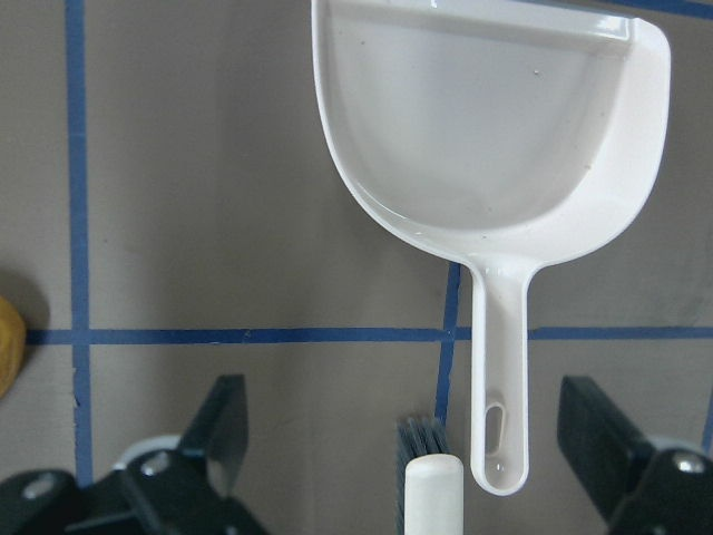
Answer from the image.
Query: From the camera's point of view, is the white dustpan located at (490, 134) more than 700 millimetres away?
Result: No.
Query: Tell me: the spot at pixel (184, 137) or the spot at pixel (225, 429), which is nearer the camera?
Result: The spot at pixel (225, 429).
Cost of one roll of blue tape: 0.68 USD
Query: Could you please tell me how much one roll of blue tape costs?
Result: One roll of blue tape costs 0.68 USD.
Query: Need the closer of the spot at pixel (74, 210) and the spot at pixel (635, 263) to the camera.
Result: The spot at pixel (74, 210).
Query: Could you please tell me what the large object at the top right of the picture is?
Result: It is a white dustpan.
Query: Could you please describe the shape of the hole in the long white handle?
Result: A narrow, elongated oval
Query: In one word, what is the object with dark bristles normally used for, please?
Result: Sweeping
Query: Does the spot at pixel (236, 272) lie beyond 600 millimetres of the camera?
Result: No.
